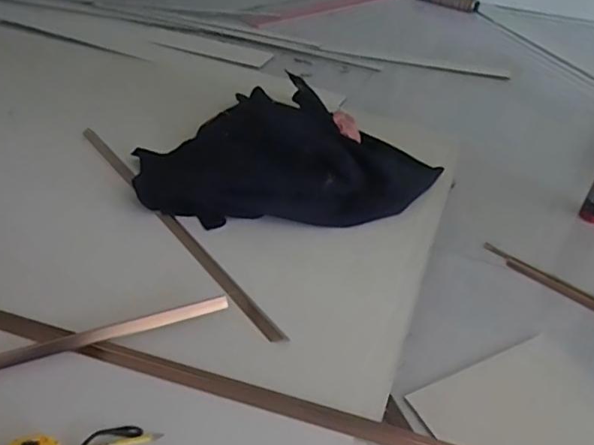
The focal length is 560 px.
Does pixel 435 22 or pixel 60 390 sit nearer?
pixel 60 390

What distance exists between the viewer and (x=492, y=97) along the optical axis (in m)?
1.844

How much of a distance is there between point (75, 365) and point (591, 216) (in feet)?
3.584

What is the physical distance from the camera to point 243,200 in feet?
3.345

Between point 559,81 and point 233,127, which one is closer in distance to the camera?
point 233,127

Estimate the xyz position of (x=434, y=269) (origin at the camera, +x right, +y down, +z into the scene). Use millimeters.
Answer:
(259, 89, 1055)

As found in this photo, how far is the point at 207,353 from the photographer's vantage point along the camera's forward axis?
0.787 metres

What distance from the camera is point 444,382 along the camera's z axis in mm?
922

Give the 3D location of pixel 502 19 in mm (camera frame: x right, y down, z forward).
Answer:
(789, -783, 2154)

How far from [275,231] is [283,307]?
0.182 meters

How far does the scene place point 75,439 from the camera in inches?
25.52

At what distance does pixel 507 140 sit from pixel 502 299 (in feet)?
3.102

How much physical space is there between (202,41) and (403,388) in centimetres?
134.7

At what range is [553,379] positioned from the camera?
3.099 ft

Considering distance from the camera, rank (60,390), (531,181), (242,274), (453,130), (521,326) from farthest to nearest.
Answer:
1. (453,130)
2. (531,181)
3. (521,326)
4. (242,274)
5. (60,390)

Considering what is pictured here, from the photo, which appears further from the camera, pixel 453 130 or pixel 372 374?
pixel 453 130

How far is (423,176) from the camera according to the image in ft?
3.751

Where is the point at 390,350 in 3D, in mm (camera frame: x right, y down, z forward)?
(136, 185, 809)

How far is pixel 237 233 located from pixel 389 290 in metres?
0.289

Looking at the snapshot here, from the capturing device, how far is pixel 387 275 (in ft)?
2.894

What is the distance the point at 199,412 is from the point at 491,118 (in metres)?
1.508

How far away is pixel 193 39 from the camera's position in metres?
1.828

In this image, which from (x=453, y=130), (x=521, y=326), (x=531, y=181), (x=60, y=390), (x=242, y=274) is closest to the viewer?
(x=60, y=390)
